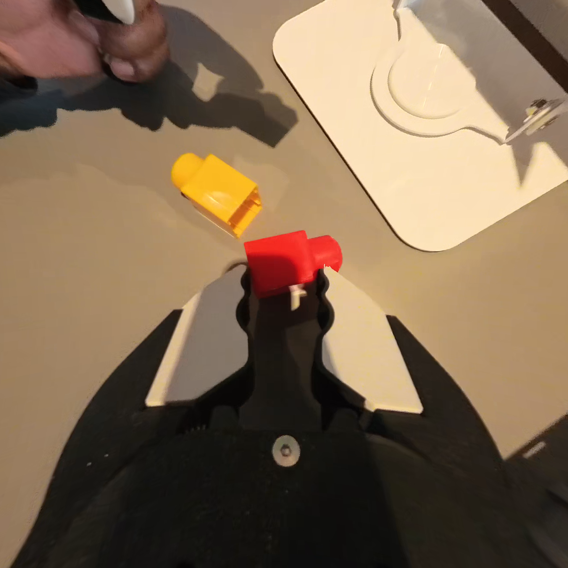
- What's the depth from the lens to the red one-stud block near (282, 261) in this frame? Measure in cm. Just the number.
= 13.8
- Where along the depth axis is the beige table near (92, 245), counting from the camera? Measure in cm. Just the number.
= 17.9
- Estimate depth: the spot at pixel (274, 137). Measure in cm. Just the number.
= 18.7
